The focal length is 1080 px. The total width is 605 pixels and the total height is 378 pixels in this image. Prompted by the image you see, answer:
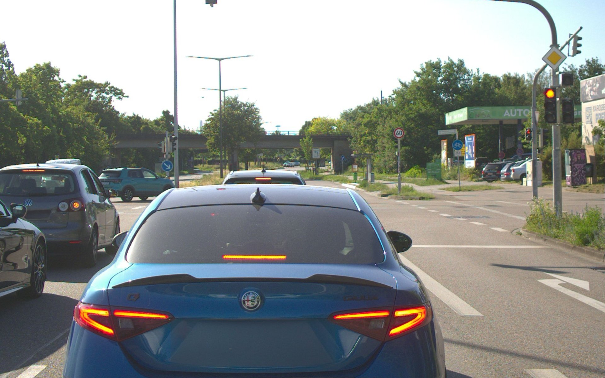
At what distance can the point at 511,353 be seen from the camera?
903 cm

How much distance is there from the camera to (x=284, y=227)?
16.5ft

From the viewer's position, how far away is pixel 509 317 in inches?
446

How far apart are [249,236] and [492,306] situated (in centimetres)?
787

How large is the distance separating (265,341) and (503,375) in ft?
12.6

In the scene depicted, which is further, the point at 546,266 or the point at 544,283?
the point at 546,266

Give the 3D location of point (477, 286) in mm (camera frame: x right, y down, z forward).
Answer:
(2344, 1328, 14303)

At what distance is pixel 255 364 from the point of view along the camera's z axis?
4.59 m

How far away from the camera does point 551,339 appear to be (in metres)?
9.89

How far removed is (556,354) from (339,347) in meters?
4.80

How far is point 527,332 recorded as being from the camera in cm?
1029

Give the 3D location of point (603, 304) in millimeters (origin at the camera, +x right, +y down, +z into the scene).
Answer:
(3525, 1375, 12565)

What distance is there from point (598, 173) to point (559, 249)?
119 feet

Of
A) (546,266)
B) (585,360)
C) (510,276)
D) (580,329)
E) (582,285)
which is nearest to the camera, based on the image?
(585,360)

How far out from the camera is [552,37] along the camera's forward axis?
81.7ft

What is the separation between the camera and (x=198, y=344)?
4.44 meters

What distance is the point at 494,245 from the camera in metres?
21.6

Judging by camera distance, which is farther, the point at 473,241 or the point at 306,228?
the point at 473,241

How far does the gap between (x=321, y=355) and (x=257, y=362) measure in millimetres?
276

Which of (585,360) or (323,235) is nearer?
(323,235)

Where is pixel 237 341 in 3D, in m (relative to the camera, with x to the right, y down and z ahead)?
(-0.26, 0.65, 4.51)

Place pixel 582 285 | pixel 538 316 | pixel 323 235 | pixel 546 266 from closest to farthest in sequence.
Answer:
pixel 323 235, pixel 538 316, pixel 582 285, pixel 546 266

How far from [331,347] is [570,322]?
6.96 meters
